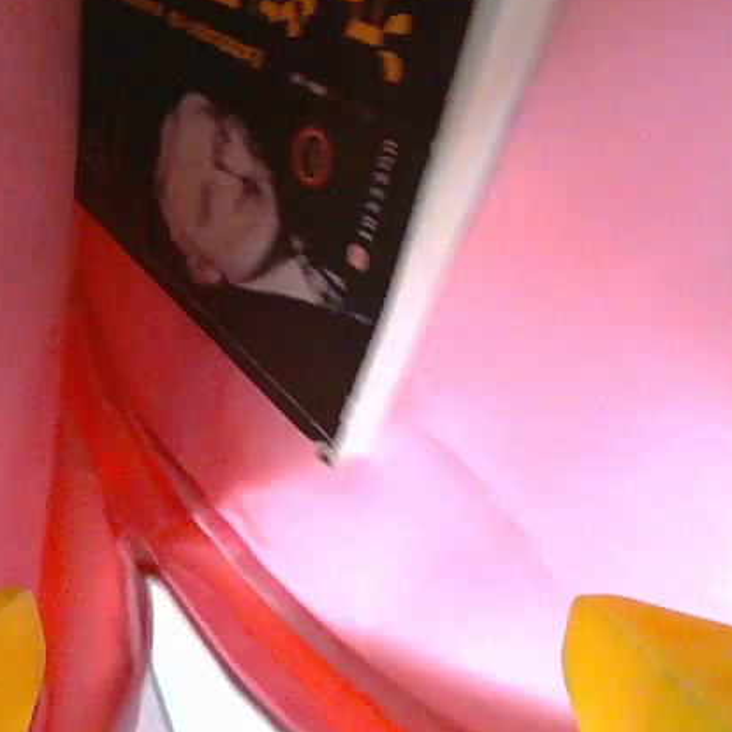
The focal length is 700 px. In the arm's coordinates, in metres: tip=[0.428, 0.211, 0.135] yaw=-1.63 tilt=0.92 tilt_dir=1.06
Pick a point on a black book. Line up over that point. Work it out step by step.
Black book: pixel (301, 94)
Going straight down, the gripper lands at: (620, 496)
Error right in the picture ≈ -0.080 m
Error up in the picture ≈ 0.097 m
Picture right, in the arm's axes = (cos(yaw), sin(yaw)) = (cos(-1.63), sin(-1.63)) = (-0.059, -0.998)
Picture up, in the arm's axes = (-sin(yaw), cos(yaw)) = (0.998, -0.059)
Move = error right × picture right + error up × picture up = -0.080 × (-0.059, -0.998) + 0.097 × (0.998, -0.059) = (0.102, 0.074) m
Goal = tip + move = (0.428, 0.211) + (0.102, 0.074) = (0.530, 0.285) m
Length of the move = √(0.102² + 0.074²) = 0.126 m
Lined up before the move (within 0.02 m)? 0.126 ≥ 0.02, so no
